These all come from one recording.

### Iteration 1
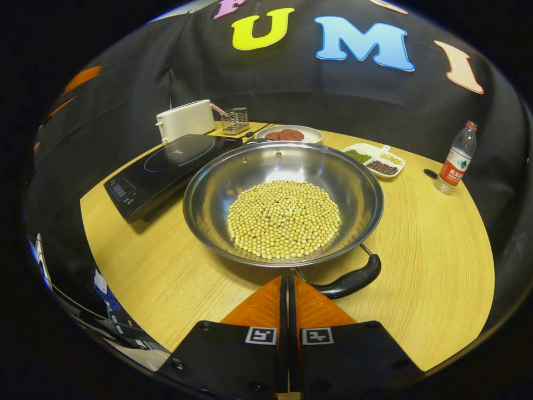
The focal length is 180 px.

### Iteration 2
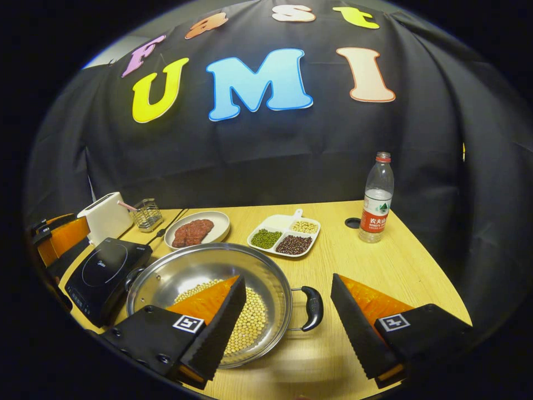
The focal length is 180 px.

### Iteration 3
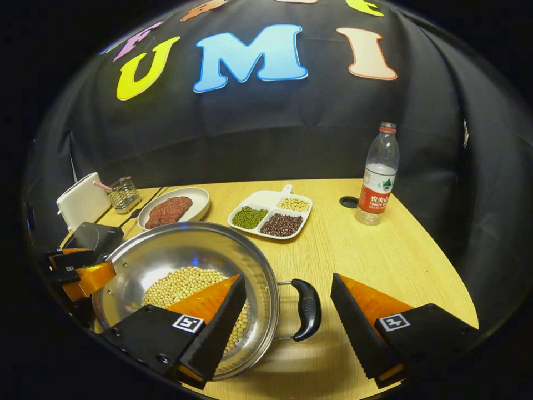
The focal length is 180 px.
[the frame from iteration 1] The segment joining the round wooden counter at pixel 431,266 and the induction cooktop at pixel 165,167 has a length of 55 cm.
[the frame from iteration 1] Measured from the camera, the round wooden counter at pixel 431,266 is 16 cm away.
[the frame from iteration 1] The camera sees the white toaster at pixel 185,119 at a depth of 55 cm.
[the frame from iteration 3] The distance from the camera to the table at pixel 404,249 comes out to 25 cm.
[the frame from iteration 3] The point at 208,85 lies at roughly 43 cm from the camera.
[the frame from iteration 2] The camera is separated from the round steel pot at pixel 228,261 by 32 cm.
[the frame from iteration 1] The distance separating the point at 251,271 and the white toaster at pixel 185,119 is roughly 63 cm.
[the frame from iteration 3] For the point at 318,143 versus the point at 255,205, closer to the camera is the point at 255,205.
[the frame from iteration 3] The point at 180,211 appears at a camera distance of 42 cm.
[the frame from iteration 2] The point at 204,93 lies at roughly 52 cm from the camera.
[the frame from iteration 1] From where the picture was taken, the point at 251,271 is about 21 cm away.
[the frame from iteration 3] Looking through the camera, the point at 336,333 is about 15 cm away.
